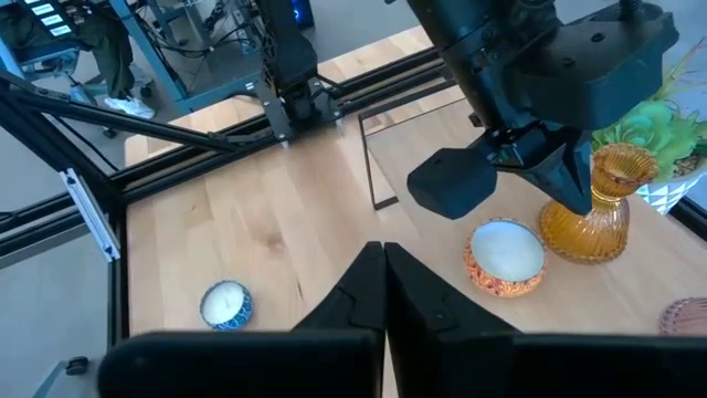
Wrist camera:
When the surface at x=487, y=25 and the surface at x=144, y=154 are compared by camera distance, the farther is the surface at x=144, y=154.
Between the surface at x=40, y=50 and the amber holder at x=597, y=211, the distance is 226 centimetres.
Of the amber holder at x=597, y=211 and the surface at x=335, y=23, the one sitting further away is the surface at x=335, y=23.
When the surface at x=476, y=131 and the surface at x=671, y=230 are compared by camera distance, the farther is the surface at x=476, y=131.
The surface at x=487, y=25 and the surface at x=144, y=154 are 68 centimetres apart.
The range from the camera to the surface at x=40, y=50 is 167 centimetres.
Measured from the camera, the surface at x=660, y=232 is 31 centimetres away.
